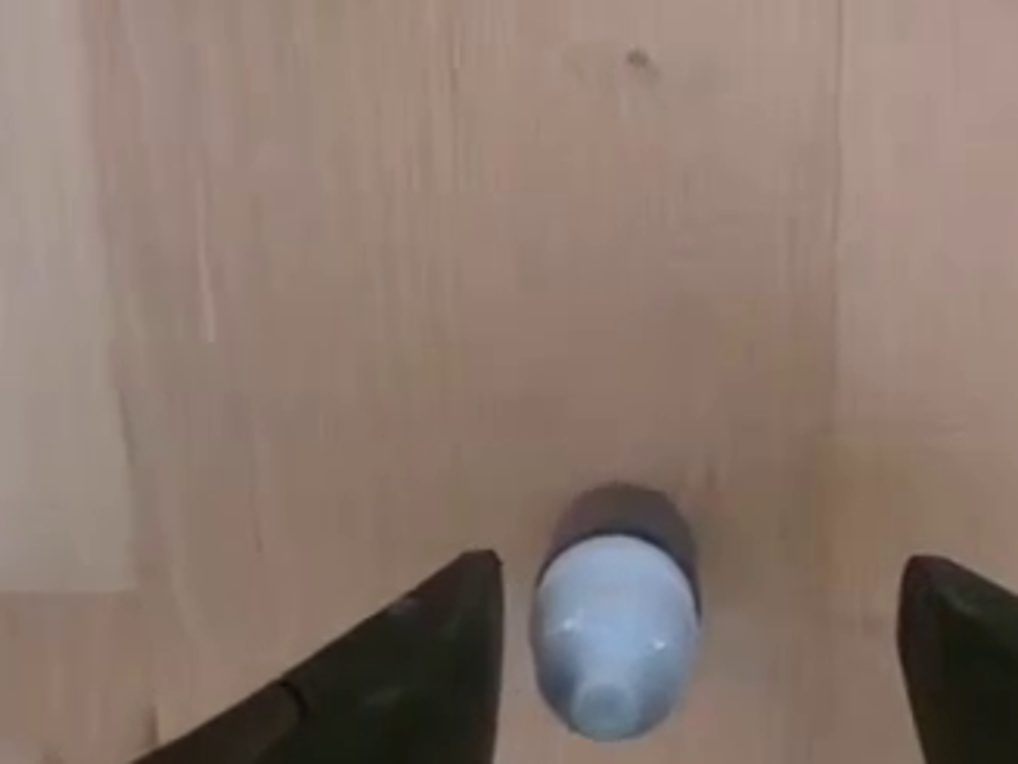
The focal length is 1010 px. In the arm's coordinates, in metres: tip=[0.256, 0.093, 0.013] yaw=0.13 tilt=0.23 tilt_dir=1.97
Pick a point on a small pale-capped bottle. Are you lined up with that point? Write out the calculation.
Small pale-capped bottle: at (616, 616)
Spot straight below the gripper: (714, 625)
Gap right in the picture ≈ -0.010 m
Gap up in the picture ≈ 0.005 m
Picture right, in the arm's axes = (cos(yaw), sin(yaw)) = (cos(0.13), sin(0.13)) = (0.992, 0.130)
Picture up, in the arm's axes = (-sin(yaw), cos(yaw)) = (-0.130, 0.992)
Move = gap right × picture right + gap up × picture up = -0.010 × (0.992, 0.130) + 0.005 × (-0.130, 0.992) = (-0.011, 0.004) m
Target = tip + move = (0.256, 0.093) + (-0.011, 0.004) = (0.245, 0.097) m
Length of the move = √((-0.011)² + 0.004²) = 0.012 m
Lined up (within 0.02 m)? 0.012 < 0.02, so yes
